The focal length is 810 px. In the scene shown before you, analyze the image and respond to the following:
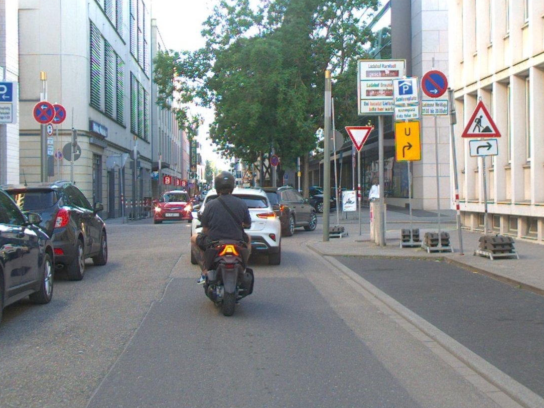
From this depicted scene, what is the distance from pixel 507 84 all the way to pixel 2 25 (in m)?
15.2

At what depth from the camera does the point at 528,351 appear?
7570 mm

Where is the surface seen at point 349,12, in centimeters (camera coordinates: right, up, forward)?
(360, 848, 3735)

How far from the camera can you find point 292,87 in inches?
1628

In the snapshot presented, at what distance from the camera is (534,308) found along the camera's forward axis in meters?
10.0

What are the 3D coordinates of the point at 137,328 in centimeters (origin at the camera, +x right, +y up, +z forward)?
(-149, -131, 899)

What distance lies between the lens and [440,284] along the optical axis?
41.2ft

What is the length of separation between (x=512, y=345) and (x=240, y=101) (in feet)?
101

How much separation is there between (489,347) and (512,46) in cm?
1340

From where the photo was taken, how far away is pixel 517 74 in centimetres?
1954

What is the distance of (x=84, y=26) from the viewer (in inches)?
1534

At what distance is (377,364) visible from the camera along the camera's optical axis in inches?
284

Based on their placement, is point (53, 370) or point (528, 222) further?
point (528, 222)

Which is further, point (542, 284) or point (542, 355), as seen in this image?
point (542, 284)

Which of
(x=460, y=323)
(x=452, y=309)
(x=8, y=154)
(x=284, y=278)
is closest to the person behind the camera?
(x=460, y=323)

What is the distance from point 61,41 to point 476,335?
3331cm

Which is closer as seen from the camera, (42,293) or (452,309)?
(452,309)

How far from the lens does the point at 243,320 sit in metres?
9.47

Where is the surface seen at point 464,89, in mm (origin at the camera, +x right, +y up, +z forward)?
(5696, 3222, 23794)

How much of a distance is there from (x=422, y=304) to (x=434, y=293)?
92 cm

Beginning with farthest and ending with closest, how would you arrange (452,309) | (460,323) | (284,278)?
(284,278) > (452,309) > (460,323)

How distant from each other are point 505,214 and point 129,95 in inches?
1558

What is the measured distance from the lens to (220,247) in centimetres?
983
